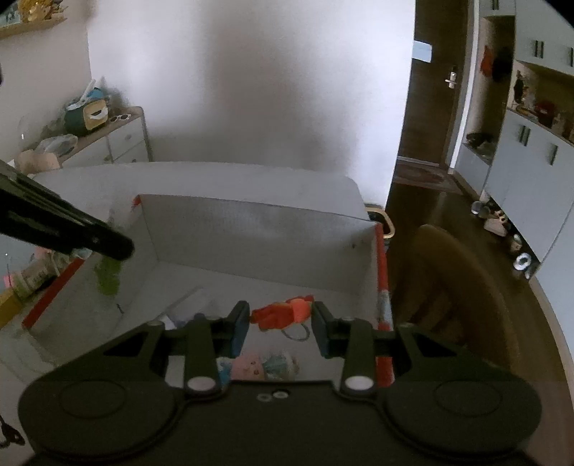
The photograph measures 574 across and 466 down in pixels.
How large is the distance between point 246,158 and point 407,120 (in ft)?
6.08

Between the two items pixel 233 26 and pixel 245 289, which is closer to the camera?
pixel 245 289

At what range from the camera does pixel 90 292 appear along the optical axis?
0.689 ft

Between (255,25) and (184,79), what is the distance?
39.8 centimetres

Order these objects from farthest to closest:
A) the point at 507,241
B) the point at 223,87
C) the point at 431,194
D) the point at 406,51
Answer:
the point at 431,194, the point at 507,241, the point at 223,87, the point at 406,51

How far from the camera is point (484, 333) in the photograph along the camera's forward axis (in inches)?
9.27

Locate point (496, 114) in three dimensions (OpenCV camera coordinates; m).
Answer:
(1.967, -1.172, 1.685)

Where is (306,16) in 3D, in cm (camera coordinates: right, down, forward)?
(8.3, -88.1, 77.2)

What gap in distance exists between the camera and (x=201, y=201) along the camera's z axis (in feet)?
0.86

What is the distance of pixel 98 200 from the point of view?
1.531 ft

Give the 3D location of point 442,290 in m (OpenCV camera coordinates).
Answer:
(0.231, 0.074, 0.338)

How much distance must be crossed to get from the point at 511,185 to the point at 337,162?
1468 millimetres

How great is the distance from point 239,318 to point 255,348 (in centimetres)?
16.8

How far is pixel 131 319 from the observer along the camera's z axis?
0.857ft

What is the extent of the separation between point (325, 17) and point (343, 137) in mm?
548

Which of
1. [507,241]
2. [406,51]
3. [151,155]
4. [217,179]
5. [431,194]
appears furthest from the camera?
[431,194]

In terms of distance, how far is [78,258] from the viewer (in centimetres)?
19.5

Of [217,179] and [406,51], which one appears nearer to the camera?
[217,179]

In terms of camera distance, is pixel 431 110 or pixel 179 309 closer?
pixel 179 309

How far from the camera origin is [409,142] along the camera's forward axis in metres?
2.35

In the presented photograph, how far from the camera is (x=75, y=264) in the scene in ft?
0.63

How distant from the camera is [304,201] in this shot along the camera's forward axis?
1.527 feet

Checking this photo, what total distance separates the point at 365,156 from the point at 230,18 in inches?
34.21
